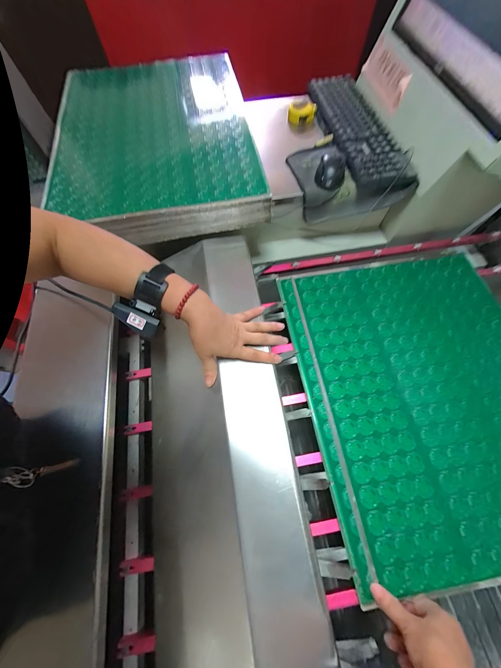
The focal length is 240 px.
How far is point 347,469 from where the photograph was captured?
393 mm

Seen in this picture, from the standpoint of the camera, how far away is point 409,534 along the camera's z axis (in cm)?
35.9

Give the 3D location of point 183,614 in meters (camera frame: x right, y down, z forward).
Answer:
(-0.089, 0.374, 0.321)

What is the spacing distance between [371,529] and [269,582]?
0.584 feet

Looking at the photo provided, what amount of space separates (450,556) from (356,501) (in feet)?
0.453

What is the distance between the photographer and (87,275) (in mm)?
310

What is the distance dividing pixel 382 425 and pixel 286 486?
0.209m

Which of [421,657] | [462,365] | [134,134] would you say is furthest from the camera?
[134,134]

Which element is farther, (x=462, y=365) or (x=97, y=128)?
(x=97, y=128)

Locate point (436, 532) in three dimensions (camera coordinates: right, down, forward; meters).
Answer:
(0.277, 0.296, 0.358)

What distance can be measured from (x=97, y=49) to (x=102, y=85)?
71.9 cm

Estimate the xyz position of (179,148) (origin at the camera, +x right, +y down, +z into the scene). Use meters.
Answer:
(-0.141, -0.369, 0.480)

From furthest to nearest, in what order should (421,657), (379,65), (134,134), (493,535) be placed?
(379,65)
(134,134)
(493,535)
(421,657)

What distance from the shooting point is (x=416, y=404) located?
1.410 ft

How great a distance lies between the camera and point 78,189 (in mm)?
440

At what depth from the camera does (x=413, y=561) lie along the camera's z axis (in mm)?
346

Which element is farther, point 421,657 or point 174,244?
point 174,244

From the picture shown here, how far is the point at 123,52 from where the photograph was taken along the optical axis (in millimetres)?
1021

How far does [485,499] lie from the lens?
37.2 cm

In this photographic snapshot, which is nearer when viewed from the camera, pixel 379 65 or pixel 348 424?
pixel 348 424

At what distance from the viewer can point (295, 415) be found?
39.3cm

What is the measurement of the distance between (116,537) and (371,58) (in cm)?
122.6

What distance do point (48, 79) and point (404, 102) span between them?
1.335 meters
